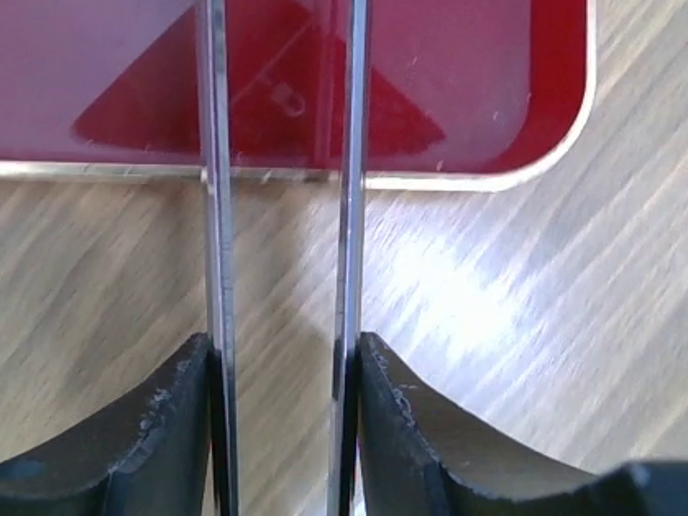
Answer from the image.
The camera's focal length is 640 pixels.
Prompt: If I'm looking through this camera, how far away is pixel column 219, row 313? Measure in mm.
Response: 159 mm

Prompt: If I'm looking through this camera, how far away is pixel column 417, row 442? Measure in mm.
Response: 87 mm

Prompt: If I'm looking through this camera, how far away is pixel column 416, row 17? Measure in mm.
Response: 178 mm

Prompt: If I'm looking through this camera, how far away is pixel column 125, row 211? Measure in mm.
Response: 166 mm

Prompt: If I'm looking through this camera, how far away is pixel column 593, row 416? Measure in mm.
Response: 185 mm

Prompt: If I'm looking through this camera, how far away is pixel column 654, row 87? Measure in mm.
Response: 193 mm

